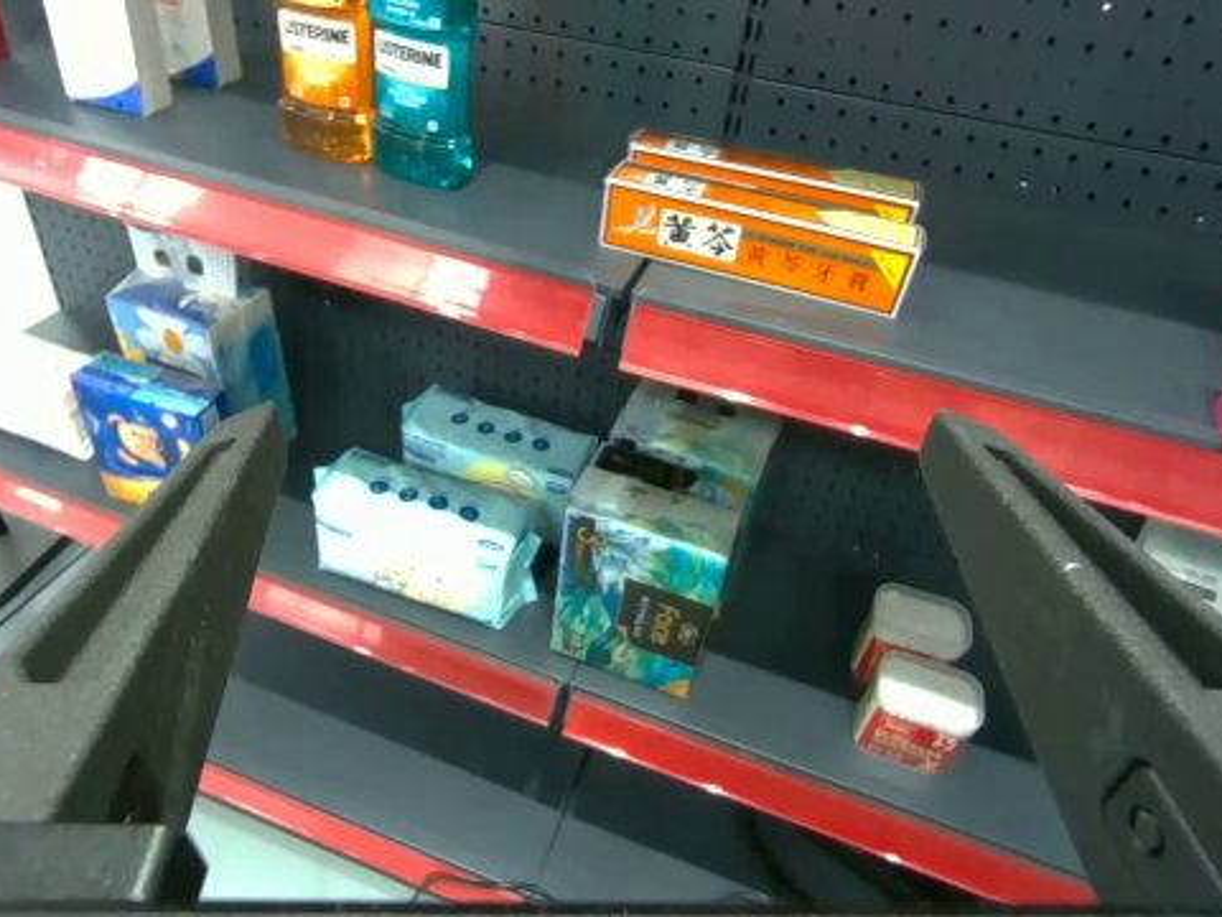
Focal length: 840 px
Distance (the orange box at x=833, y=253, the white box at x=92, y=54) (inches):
21.3
